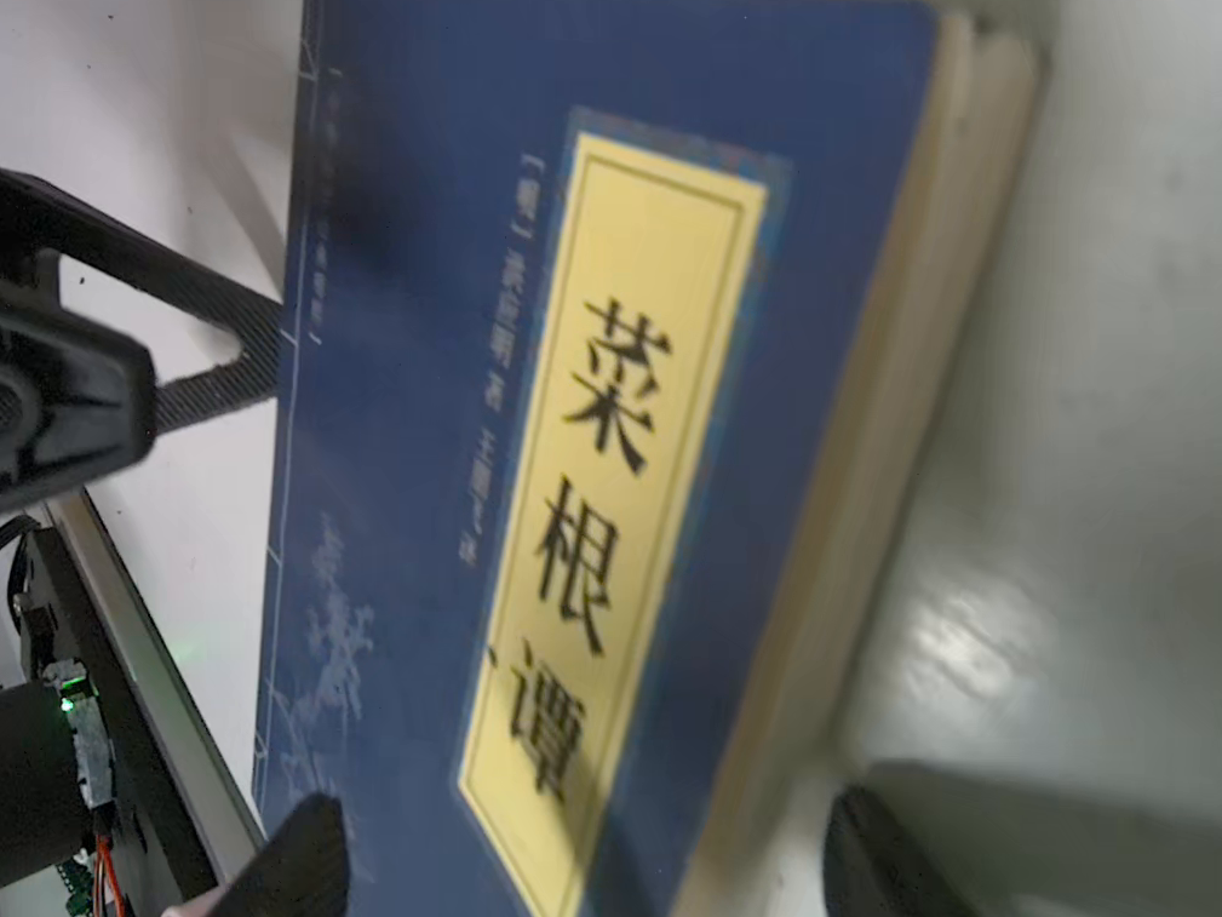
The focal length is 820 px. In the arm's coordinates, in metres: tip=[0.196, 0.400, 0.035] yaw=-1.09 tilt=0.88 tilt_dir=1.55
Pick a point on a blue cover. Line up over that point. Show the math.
Blue cover: pixel (452, 68)
Where the gripper would land: (632, 800)
Gap right in the image ≈ -0.033 m
Gap up in the image ≈ 0.087 m
Image right, in the arm's axes = (cos(yaw), sin(yaw)) = (cos(-1.09), sin(-1.09)) = (0.462, -0.887)
Image up, in the arm's axes = (-sin(yaw), cos(yaw)) = (0.887, 0.462)
Move = gap right * image right + gap up * image up = -0.033 * (0.462, -0.887) + 0.087 * (0.887, 0.462) = (0.062, 0.069) m
Target = tip + move = (0.196, 0.400) + (0.062, 0.069) = (0.258, 0.469) m
Distance to move = sqrt(0.062^2 + 0.069^2) = 0.093 m
Lined up before the move (within 0.02 m)? 0.093 >= 0.02, so no
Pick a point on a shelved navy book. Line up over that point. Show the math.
Shelved navy book: pixel (646, 215)
Where the gripper would land: (632, 800)
Gap right in the image ≈ 0.004 m
Gap up in the image ≈ 0.066 m
Image right, in the arm's axes = (cos(yaw), sin(yaw)) = (cos(-1.09), sin(-1.09)) = (0.462, -0.887)
Image up, in the arm's axes = (-sin(yaw), cos(yaw)) = (0.887, 0.462)
Move = gap right * image right + gap up * image up = 0.004 * (0.462, -0.887) + 0.066 * (0.887, 0.462) = (0.060, 0.027) m
Target = tip + move = (0.196, 0.400) + (0.060, 0.027) = (0.256, 0.427) m
Distance to move = sqrt(0.060^2 + 0.027^2) = 0.066 m
Lined up before the move (within 0.02 m)? 0.066 >= 0.02, so no
